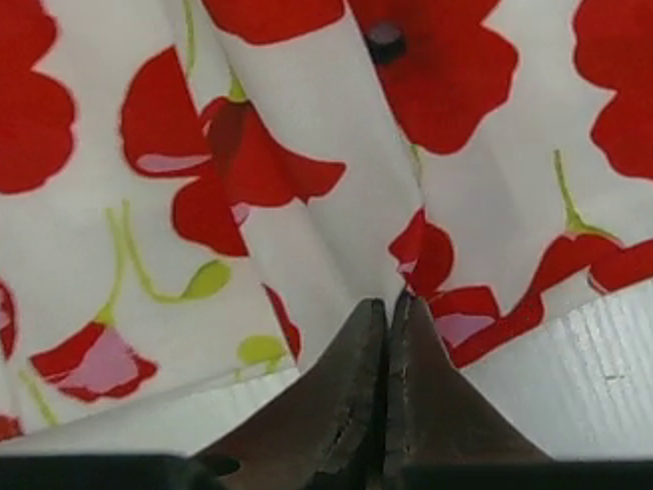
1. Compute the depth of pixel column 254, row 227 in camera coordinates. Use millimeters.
197 mm
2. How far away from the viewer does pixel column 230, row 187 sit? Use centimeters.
19.7 cm
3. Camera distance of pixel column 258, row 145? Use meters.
0.190 m
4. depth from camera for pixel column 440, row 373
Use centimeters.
10.3 cm
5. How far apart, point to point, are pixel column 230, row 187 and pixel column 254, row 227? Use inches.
0.4 in
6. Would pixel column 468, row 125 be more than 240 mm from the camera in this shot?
Nope
